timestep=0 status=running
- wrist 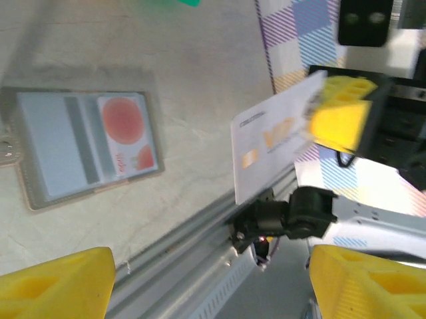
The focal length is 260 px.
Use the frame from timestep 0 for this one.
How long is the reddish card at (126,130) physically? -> 9.1 cm
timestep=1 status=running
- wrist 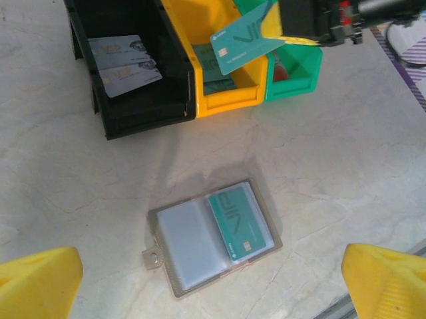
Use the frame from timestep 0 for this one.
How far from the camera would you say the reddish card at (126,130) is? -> 29.4 cm
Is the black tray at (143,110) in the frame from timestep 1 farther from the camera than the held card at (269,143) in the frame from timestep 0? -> yes
